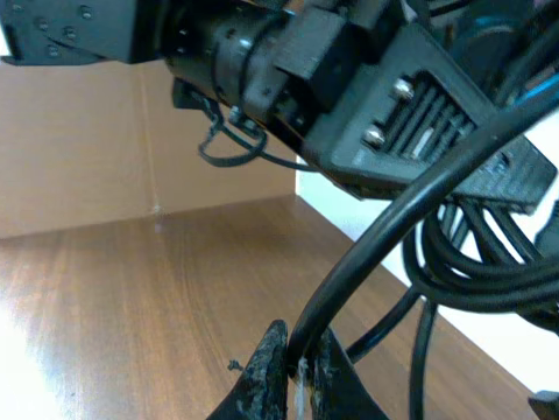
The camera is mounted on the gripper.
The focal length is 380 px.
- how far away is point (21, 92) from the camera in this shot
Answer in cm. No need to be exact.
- It's 80cm away.
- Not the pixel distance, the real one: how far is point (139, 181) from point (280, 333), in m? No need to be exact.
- It comes to 0.96m.
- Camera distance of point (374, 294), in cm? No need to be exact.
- It's 74cm away.
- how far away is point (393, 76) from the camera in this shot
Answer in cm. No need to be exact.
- 14cm.
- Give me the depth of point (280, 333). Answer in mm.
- About 85mm.
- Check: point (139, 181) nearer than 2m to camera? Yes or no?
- Yes.
